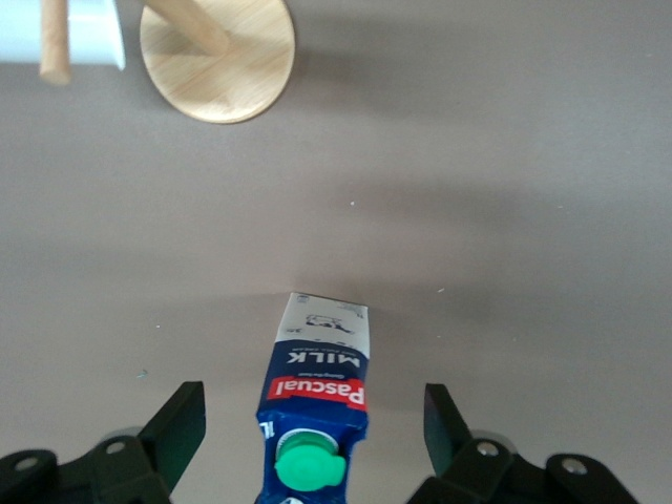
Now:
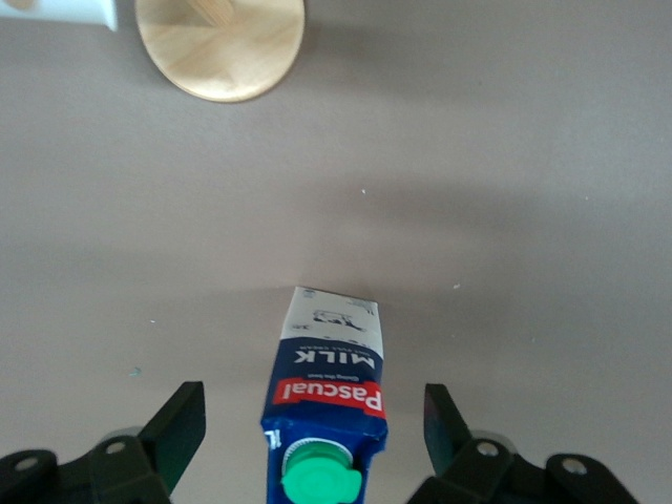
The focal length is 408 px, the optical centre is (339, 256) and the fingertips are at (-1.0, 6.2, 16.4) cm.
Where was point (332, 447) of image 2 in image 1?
[319, 436]
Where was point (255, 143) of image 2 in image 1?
[251, 160]
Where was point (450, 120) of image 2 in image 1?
[432, 136]
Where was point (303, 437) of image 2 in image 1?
[294, 428]
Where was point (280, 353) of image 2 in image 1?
[275, 354]
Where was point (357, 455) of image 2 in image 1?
[341, 443]
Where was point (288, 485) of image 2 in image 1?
[280, 470]
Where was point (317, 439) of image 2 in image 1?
[306, 429]
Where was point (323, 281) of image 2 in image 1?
[317, 287]
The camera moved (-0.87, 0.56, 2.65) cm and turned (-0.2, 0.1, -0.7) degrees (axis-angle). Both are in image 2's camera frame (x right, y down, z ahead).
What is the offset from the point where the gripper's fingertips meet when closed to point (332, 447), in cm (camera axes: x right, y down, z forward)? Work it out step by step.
Same point in image 1: (319, 436)
Lens distortion: small
Without the rotation = (319, 436) rotated by (0.2, -0.1, 0.7) degrees = (316, 434)
Disparity in x = 316 - 332 = -16 px
Pixels from centre = 316 - 339 = -23 px
Depth = (focal length × move right - pixels from centre × move ahead) / disparity = (408 × (-0.87) - (-23) × 2.65) / (-16) = (-354.96 - (-60.95)) / (-16) = -294.01 / (-16) = 18.4 cm
Right of the camera = (x - centre x) × depth / focal length = (332 - 339) × 18.4 / 408 = -0.3 cm
Down from the camera = (y - centre y) × depth / focal length = (447 - 256) × 18.4 / 408 = 8.6 cm
From the fingertips = (right, down, depth) - fingertips = (-0.3, 8.6, 18.4) - (-1.0, 6.2, 16.4) = (0.7, 2.4, 2.0) cm
Is that point where the fingertips would close? no
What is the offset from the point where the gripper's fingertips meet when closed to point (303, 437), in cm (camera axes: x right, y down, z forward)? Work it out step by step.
Same point in image 1: (294, 428)
Lens distortion: small
Without the rotation = (294, 428) rotated by (0.2, -0.1, 0.7) degrees = (291, 426)
Disparity in x = 291 - 303 = -12 px
Pixels from centre = 291 - 339 = -48 px
Depth = (focal length × move right - pixels from centre × move ahead) / disparity = (408 × (-0.87) - (-48) × 2.65) / (-12) = (-354.96 - (-127.2)) / (-12) = -227.76 / (-12) = 19.0 cm
Right of the camera = (x - centre x) × depth / focal length = (303 - 339) × 19.0 / 408 = -1.7 cm
Down from the camera = (y - centre y) × depth / focal length = (437 - 256) × 19.0 / 408 = 8.4 cm
From the fingertips = (right, down, depth) - fingertips = (-1.7, 8.4, 19.0) - (-1.0, 6.2, 16.4) = (-0.7, 2.2, 2.6) cm
Is that point where the fingertips would close? no
